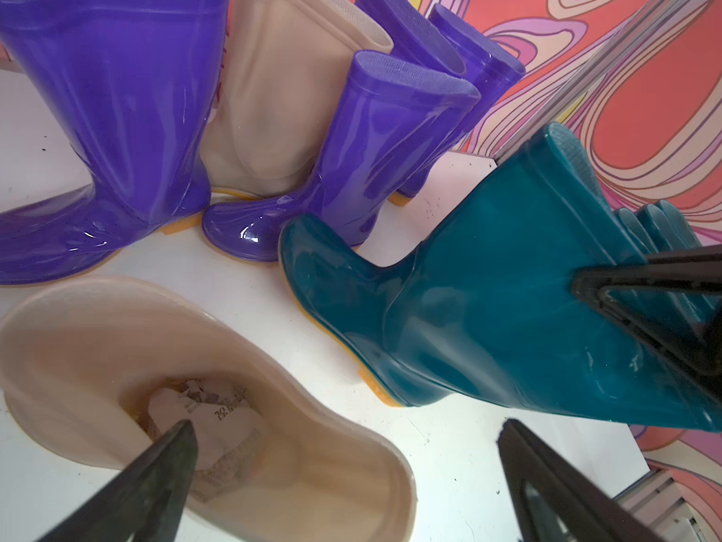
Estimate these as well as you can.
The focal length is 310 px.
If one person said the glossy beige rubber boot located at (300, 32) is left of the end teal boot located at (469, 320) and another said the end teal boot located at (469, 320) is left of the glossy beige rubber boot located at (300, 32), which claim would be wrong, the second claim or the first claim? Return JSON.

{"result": "the second claim"}

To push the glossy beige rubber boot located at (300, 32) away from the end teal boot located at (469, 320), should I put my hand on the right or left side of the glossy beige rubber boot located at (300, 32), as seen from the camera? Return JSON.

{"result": "right"}

